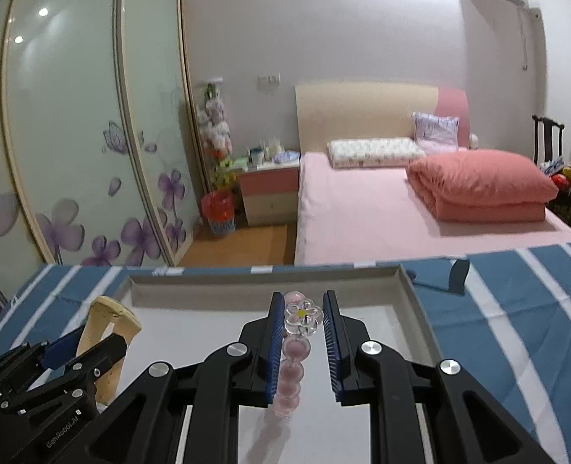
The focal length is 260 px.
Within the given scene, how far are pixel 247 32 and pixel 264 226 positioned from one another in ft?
5.267

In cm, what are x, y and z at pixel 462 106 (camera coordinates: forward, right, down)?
(161.0, 146.1, -106.6)

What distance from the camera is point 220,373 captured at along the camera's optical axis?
6.3 centimetres

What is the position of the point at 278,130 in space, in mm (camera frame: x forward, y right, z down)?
(1985, -68, -816)

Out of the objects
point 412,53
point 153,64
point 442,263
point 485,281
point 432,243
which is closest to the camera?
point 485,281

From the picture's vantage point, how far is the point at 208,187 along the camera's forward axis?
220.2cm

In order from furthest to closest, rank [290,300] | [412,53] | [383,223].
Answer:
[412,53] → [383,223] → [290,300]

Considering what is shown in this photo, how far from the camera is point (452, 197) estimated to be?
853 mm

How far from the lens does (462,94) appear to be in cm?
159.2

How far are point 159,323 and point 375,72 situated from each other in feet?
7.020

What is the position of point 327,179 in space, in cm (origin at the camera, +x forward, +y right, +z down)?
(146.6, 24.2, -30.7)

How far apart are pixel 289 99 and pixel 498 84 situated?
6.548 feet

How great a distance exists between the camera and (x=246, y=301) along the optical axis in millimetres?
268

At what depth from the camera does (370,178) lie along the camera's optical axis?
141.3 cm

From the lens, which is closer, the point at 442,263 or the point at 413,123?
the point at 442,263

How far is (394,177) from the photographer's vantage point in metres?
1.397

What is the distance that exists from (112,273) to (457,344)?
18.53 inches

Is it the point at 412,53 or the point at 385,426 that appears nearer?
the point at 385,426

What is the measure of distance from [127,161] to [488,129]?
286.2cm

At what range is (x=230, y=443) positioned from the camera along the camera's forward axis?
0.139ft

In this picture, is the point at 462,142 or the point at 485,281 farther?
the point at 462,142

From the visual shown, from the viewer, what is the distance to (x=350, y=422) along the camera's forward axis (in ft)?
0.469

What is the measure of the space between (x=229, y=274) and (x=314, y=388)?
0.148 meters
